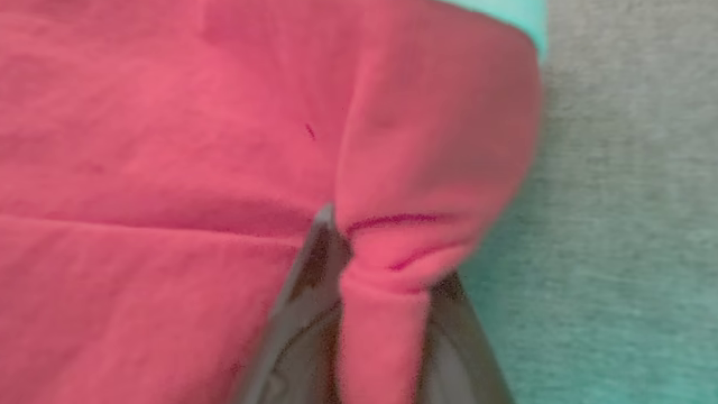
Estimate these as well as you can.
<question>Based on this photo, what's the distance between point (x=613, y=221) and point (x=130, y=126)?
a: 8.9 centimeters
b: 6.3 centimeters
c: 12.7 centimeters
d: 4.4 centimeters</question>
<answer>a</answer>
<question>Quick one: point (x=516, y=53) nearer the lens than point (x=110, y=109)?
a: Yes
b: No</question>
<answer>a</answer>
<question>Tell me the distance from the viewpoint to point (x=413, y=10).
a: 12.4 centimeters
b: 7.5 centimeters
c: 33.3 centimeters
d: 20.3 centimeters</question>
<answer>b</answer>
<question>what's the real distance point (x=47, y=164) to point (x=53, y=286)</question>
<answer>2.3 centimeters</answer>
